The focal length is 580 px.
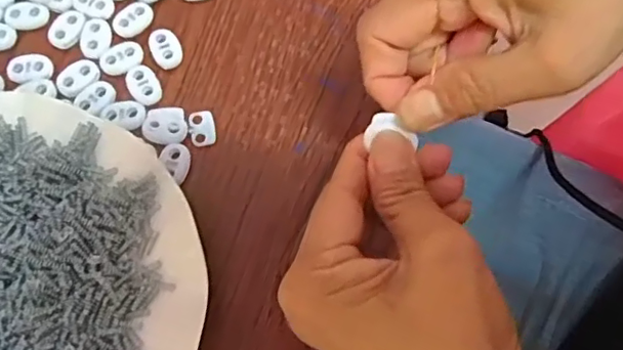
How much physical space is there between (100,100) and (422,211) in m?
0.180

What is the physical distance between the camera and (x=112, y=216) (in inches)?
10.50

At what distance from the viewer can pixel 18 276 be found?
0.850ft

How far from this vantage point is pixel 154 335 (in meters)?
0.255

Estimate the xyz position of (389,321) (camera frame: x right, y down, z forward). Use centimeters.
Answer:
(2.6, 4.9, 19.4)

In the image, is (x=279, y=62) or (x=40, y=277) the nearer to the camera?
(x=40, y=277)

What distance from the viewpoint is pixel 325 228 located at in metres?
0.214

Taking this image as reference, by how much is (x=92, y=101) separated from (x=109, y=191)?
0.056 m

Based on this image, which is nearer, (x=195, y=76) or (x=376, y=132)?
(x=376, y=132)

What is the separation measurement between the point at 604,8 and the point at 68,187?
23.6 cm

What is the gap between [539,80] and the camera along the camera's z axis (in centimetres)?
20.7

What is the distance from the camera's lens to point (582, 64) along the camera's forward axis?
8.11 inches

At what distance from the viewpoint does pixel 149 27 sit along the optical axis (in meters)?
0.312

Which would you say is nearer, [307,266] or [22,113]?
[307,266]

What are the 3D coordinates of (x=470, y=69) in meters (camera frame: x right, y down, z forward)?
(0.059, -0.039, 0.213)

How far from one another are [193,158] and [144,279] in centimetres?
6.6

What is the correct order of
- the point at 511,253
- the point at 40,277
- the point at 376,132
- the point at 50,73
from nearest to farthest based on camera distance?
the point at 376,132, the point at 40,277, the point at 50,73, the point at 511,253

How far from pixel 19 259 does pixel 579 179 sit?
1.252 feet

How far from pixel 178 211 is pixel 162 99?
6.8 cm

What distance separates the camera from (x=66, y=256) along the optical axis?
0.262 m

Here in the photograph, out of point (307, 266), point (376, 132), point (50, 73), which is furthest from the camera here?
point (50, 73)

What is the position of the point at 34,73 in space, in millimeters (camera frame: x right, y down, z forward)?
(-143, -53, 300)

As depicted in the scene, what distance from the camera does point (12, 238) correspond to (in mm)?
262
